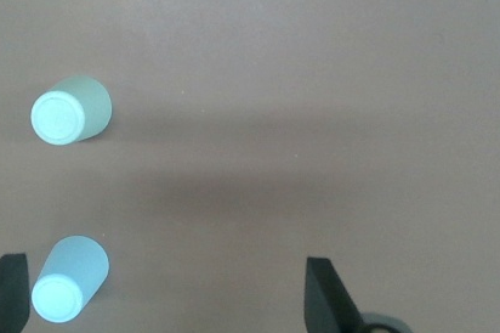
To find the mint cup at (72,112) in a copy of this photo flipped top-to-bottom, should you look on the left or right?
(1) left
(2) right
1
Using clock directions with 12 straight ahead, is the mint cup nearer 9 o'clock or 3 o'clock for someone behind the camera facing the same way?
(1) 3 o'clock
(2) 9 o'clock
2
